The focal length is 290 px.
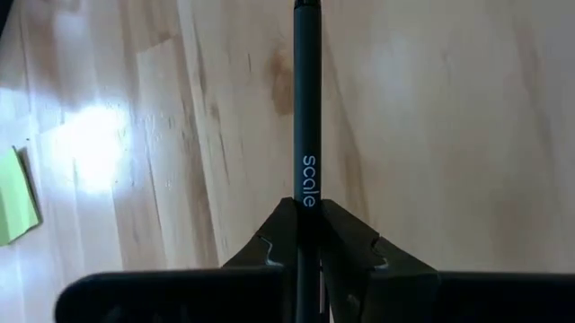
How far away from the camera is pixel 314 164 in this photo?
9.4cm

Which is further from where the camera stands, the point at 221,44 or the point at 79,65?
the point at 79,65

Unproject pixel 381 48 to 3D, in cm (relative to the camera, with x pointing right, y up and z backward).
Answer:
(4.8, 6.1, -15.2)

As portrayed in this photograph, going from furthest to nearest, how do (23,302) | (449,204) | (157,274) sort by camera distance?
(23,302) → (449,204) → (157,274)

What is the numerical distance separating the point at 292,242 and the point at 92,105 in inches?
9.62

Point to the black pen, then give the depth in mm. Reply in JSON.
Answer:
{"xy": [305, 100], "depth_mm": 93}

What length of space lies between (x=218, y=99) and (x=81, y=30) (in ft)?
0.51

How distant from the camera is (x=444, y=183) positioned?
14.2 cm

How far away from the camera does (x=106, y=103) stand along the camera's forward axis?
0.23 metres

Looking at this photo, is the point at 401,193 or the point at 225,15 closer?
the point at 401,193

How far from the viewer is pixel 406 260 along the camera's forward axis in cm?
6.3

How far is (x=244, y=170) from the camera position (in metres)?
0.18

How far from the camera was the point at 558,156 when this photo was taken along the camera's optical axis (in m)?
0.12

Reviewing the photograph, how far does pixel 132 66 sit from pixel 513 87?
9.57 inches

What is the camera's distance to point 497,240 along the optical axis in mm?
134

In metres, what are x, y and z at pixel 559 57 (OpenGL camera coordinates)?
(0.117, 0.046, -0.125)

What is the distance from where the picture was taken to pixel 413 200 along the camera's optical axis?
0.15m

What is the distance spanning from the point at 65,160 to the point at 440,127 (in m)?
0.29
